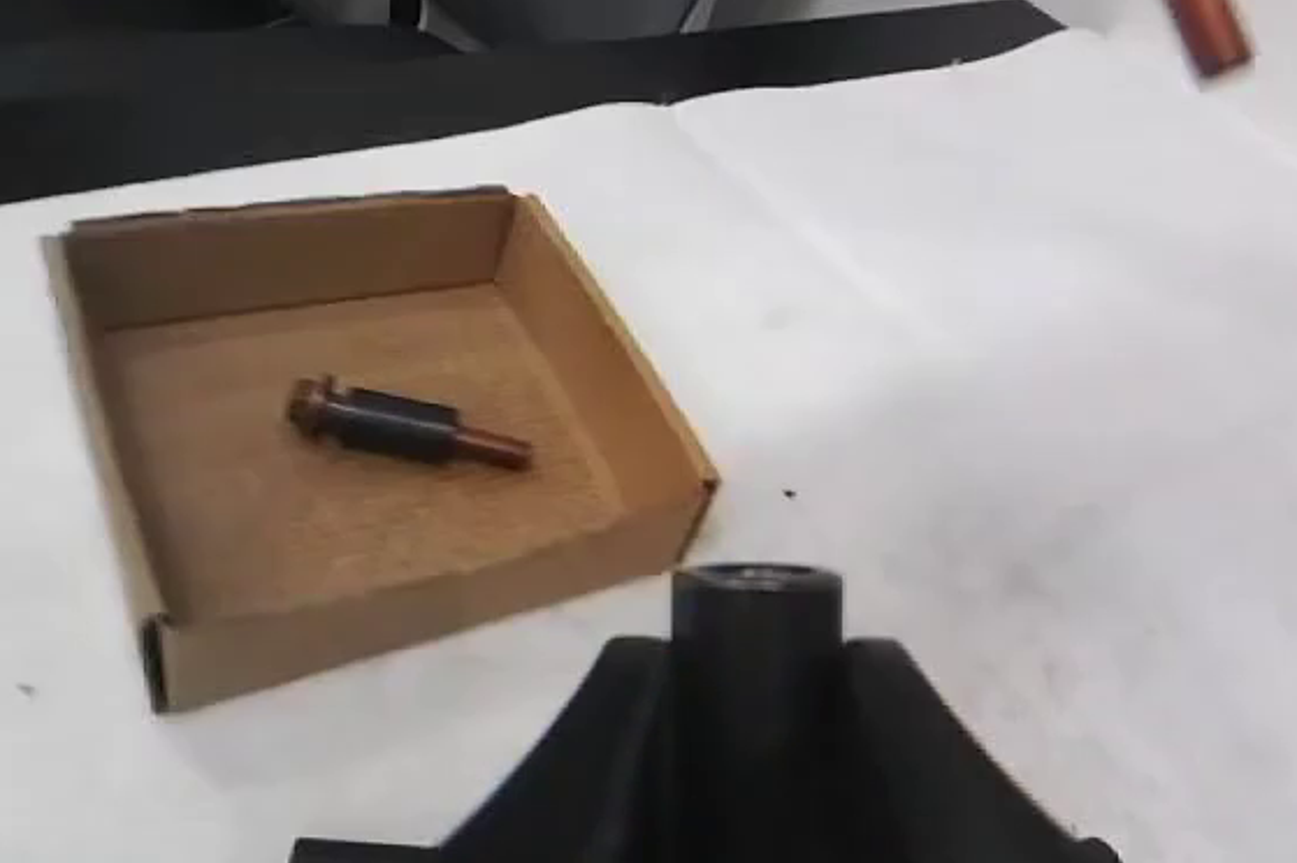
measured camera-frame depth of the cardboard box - 32.9cm.
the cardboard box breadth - 15.5cm.
